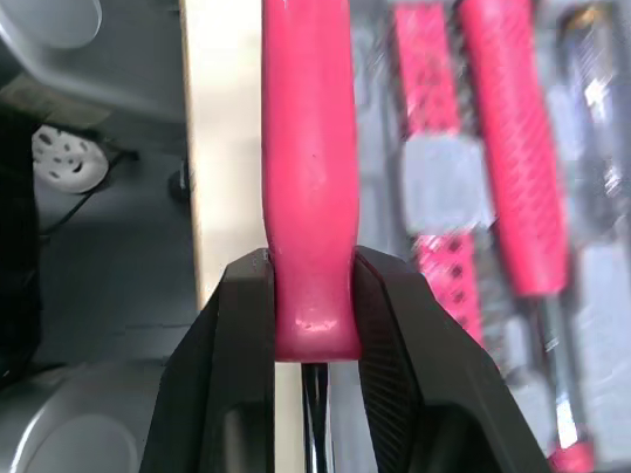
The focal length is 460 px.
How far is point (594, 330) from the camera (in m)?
0.14
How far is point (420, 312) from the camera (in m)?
0.07
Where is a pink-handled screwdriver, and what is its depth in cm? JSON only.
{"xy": [309, 157], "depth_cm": 9.0}
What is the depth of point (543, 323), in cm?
13.9
